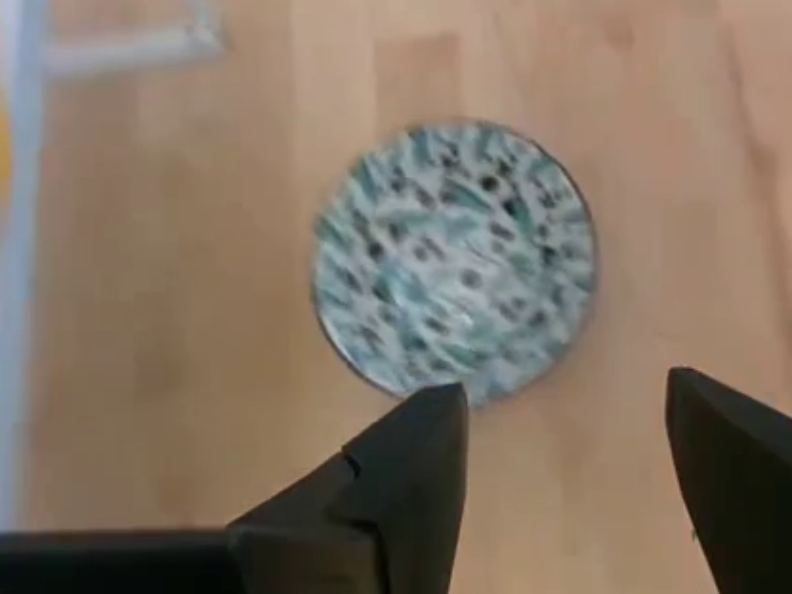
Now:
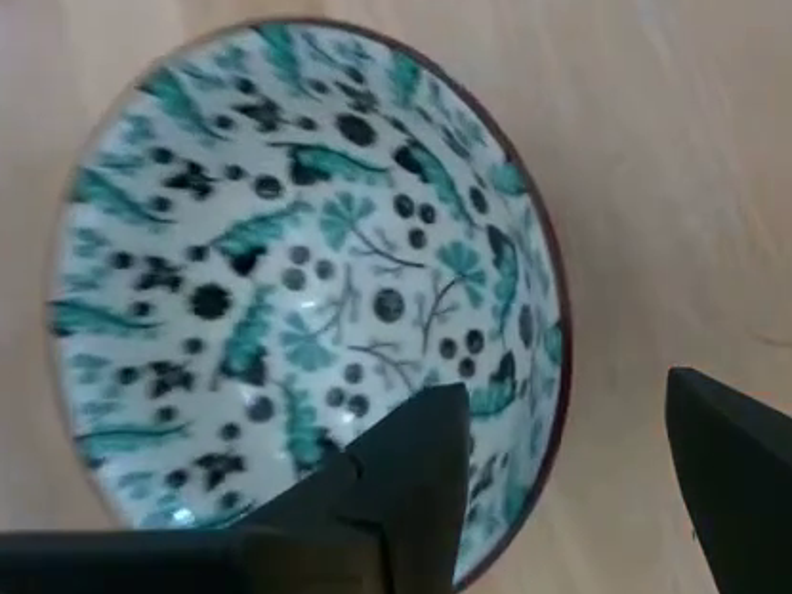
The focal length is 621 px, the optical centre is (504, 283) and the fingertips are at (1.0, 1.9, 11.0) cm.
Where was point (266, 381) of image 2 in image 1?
[391, 302]
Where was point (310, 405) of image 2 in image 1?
[412, 322]
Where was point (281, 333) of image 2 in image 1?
[404, 281]
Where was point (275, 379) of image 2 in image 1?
[396, 303]
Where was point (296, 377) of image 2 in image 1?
[407, 305]
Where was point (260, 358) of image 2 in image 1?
[390, 290]
